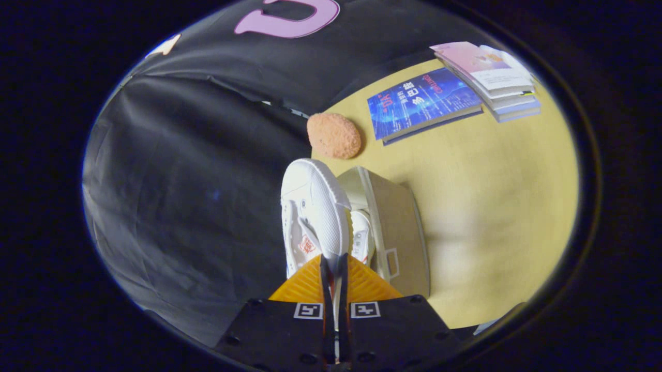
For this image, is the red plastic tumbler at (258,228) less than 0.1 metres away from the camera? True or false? Not in the image.
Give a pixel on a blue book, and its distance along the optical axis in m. (421,102), 0.28 metres
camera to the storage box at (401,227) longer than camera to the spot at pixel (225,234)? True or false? False.
